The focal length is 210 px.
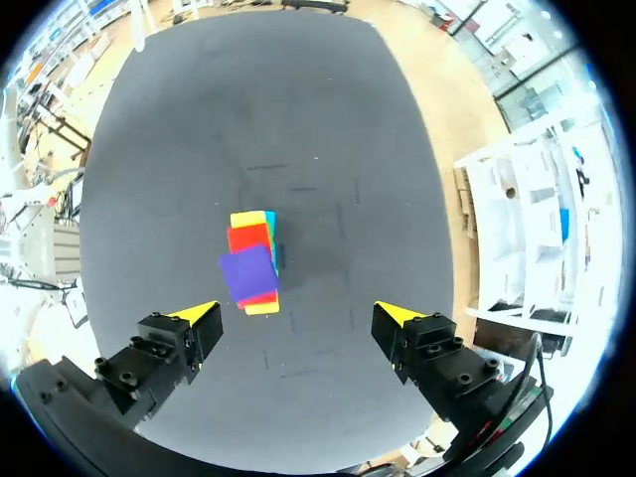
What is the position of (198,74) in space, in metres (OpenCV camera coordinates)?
(-0.199, -0.294, 0.269)

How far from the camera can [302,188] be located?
11.07 inches

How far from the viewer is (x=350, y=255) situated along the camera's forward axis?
28.4 centimetres

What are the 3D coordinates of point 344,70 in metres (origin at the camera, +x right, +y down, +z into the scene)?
(0.075, -0.312, 0.311)

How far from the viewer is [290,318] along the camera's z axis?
10.40 inches

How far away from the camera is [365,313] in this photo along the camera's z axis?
280mm

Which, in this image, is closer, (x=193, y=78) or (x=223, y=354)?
(x=223, y=354)

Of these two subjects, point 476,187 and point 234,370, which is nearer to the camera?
point 234,370

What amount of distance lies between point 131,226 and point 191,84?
0.864 feet

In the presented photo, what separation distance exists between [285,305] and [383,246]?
161 millimetres

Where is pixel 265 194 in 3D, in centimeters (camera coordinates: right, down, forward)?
(-5.2, -5.0, 27.3)

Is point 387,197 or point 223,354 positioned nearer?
point 223,354

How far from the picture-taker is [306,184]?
28.3 centimetres

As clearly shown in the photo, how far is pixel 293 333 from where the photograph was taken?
26.3cm

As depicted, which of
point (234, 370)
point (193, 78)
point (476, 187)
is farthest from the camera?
point (476, 187)

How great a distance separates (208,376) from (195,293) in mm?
133

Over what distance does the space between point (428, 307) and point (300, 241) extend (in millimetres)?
247

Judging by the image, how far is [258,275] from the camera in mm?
155

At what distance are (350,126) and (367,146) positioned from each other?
0.042m

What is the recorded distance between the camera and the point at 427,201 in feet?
1.027

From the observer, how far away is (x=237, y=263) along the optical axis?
0.499 feet

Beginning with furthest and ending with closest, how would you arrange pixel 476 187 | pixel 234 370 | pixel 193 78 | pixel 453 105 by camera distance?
pixel 453 105, pixel 476 187, pixel 193 78, pixel 234 370

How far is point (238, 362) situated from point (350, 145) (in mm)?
361
